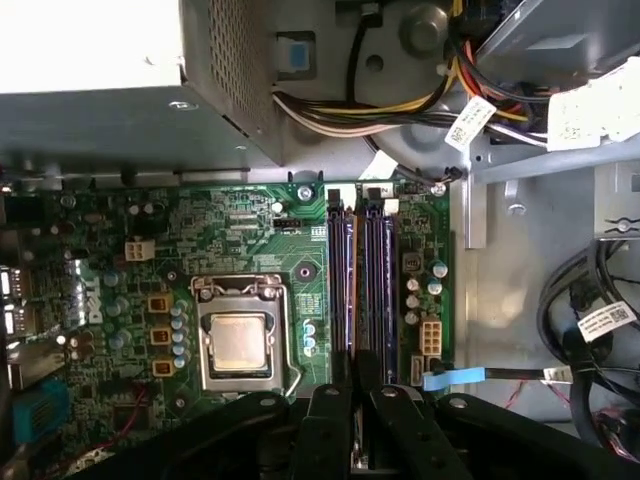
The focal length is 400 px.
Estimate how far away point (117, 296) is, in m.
0.224
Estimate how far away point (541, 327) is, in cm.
22.9
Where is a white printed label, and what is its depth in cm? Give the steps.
Pixel: (478, 110)
Edge pixels: (459, 115), (479, 131)
Span in the image = √((479 − 459)² + (131 − 115)²) = 26 px
Real span ≈ 1.3 cm
Depth = focal length × real span ÷ span in the image = 400 × 1.3 ÷ 26 = 20.0 cm
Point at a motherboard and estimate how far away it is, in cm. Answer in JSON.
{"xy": [165, 302], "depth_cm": 21.6}
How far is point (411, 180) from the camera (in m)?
0.213
